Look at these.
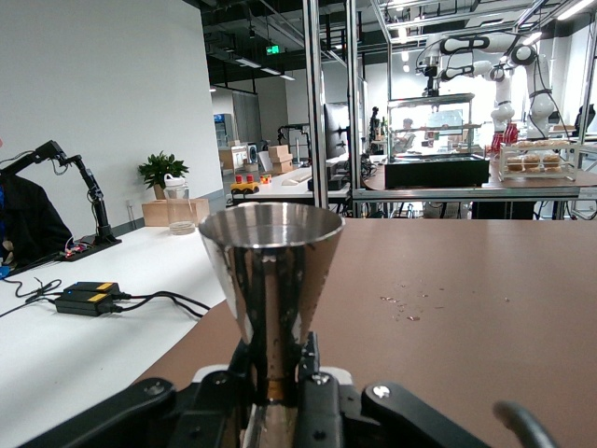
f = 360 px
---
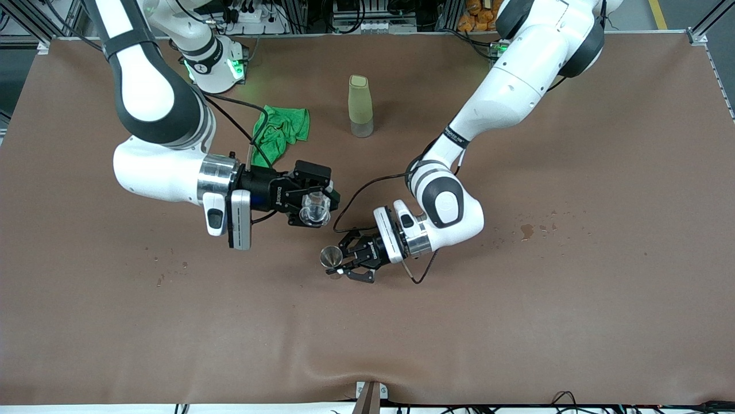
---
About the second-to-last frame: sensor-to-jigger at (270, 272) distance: 0.102m
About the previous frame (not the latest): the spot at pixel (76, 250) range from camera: 1.105m
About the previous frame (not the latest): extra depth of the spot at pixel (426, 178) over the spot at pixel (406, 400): 1.668m
